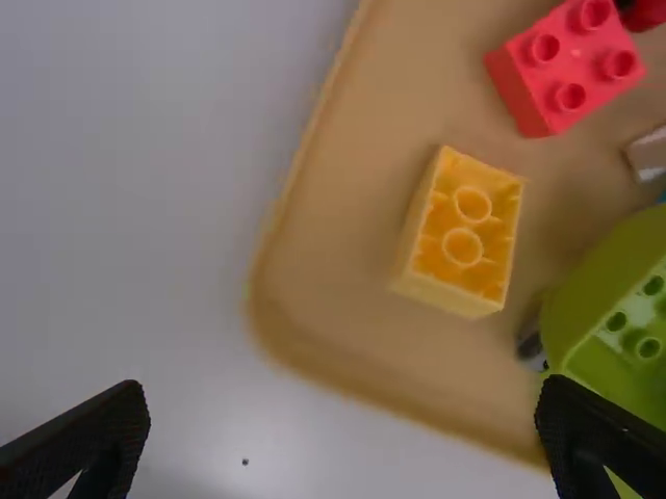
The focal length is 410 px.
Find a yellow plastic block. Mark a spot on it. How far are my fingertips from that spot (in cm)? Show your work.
Where the fingertips would meet: at (344, 400), depth ≈ 9.5 cm
Yellow plastic block: at (459, 236), depth ≈ 13.6 cm
Forward = object depth − fingertip depth = 13.6 − 9.5 = 4.1 cm
Right of the fingertips ≈ 3.9 cm
Down from the fingertips ≈ -4.0 cm
Distance = √(forward² + right² + down²) = √(4.1² + 3.9² + (-4.0)²) = 6.9 cm
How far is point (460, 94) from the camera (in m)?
0.146
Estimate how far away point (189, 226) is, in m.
0.159
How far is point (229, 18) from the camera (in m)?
0.143
